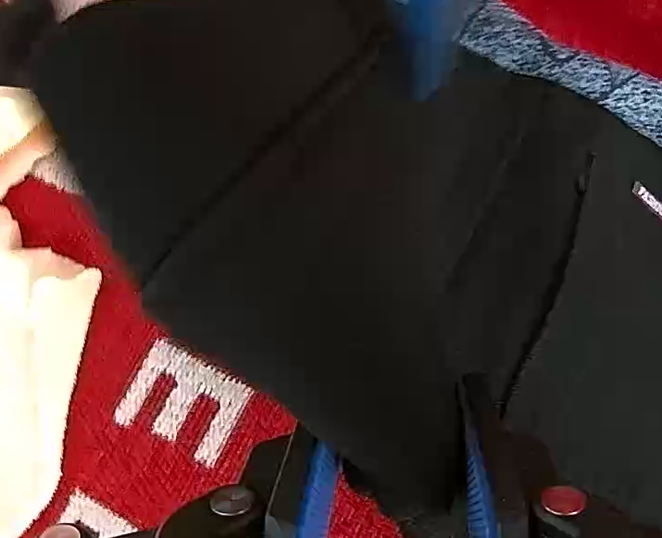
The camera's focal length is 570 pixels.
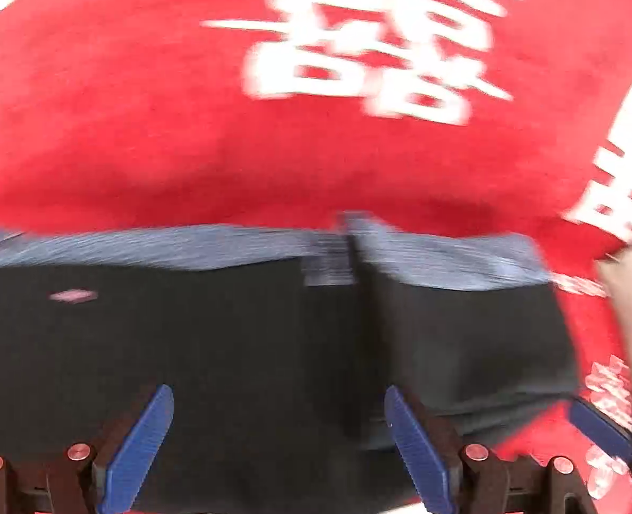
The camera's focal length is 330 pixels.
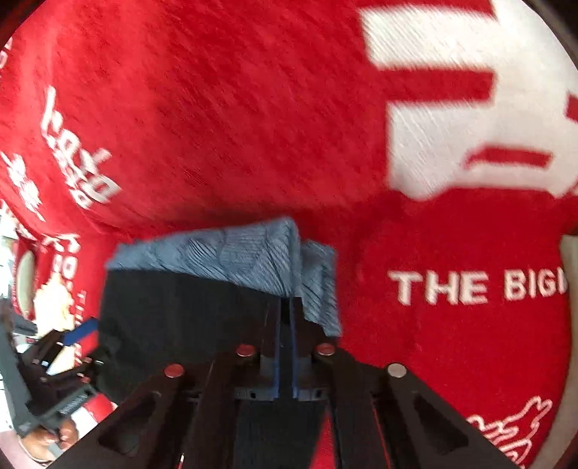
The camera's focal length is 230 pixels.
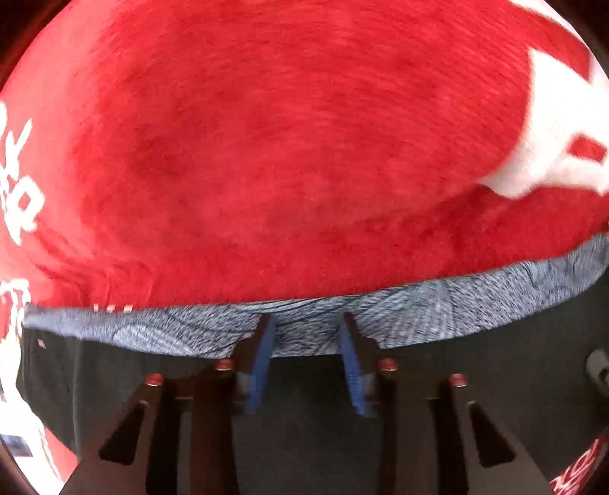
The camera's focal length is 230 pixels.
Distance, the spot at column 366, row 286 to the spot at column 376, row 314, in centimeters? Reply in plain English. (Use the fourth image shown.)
The real-world distance between the spot at column 366, row 286 and the spot at column 376, row 314 is approximately 1.4cm.
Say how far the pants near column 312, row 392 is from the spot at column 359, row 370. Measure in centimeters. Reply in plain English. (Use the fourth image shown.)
The direct distance between the pants near column 312, row 392 and the spot at column 359, row 370 works out to 4.2cm.
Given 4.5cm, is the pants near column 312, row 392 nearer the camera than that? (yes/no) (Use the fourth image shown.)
No.
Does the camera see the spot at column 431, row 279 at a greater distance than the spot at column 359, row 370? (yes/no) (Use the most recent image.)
Yes.
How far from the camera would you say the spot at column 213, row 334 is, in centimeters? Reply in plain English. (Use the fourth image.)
The spot at column 213, row 334 lies at roughly 11.8cm from the camera.
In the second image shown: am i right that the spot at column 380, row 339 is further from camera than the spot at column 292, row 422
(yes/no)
Yes.
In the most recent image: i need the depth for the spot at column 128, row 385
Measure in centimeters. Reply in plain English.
Relative to the camera, the spot at column 128, row 385 sits at a depth of 11.5cm.
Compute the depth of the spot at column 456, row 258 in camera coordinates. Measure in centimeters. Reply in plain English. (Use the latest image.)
The camera sees the spot at column 456, row 258 at a depth of 10.2cm.
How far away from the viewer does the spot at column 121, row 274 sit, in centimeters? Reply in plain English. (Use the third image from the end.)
The spot at column 121, row 274 has a depth from the camera of 18.2cm.
